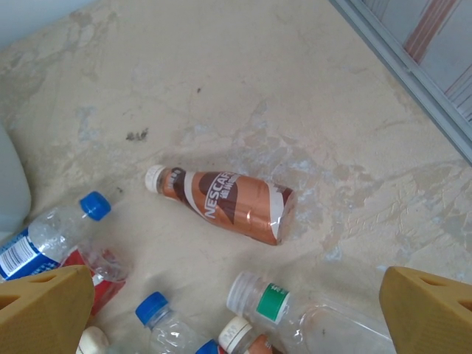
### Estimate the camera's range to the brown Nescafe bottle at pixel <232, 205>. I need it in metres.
0.269

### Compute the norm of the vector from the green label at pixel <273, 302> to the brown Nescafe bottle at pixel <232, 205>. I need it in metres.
0.092

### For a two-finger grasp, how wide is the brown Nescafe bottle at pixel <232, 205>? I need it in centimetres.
5.2

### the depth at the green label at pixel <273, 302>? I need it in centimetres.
25.4

